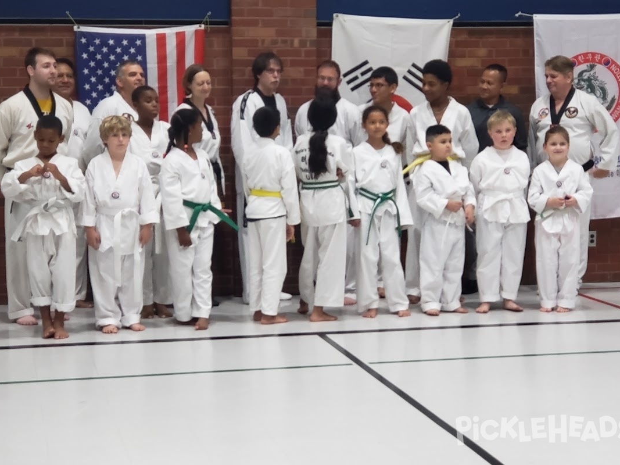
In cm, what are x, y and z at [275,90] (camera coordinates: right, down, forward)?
(-25, -104, 663)

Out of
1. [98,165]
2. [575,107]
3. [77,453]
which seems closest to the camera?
[77,453]

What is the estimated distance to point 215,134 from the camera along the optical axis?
629 centimetres

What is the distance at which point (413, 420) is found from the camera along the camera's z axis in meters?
3.61

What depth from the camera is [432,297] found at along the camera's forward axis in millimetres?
6058

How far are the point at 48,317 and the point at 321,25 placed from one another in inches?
121

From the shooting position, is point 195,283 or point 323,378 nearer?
point 323,378

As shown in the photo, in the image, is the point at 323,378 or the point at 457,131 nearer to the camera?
the point at 323,378

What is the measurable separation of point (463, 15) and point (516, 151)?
1580 mm

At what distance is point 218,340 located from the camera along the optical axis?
17.2ft

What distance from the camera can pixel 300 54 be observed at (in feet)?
22.4

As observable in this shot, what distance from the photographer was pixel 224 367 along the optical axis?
4573 millimetres

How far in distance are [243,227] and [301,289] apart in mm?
814

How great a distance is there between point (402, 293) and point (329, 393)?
206 centimetres

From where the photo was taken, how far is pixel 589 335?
5.23 meters

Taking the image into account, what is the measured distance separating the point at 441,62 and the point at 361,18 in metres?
0.84

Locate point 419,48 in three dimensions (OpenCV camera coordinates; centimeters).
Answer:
(84, -142, 698)

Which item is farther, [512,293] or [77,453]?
[512,293]

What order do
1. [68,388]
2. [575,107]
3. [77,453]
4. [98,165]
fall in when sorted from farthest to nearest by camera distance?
[575,107] > [98,165] > [68,388] > [77,453]

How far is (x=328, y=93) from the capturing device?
5921 millimetres

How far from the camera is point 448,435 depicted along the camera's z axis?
341 centimetres

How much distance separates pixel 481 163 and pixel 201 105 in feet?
6.39

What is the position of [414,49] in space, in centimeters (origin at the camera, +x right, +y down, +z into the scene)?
(80, -141, 697)
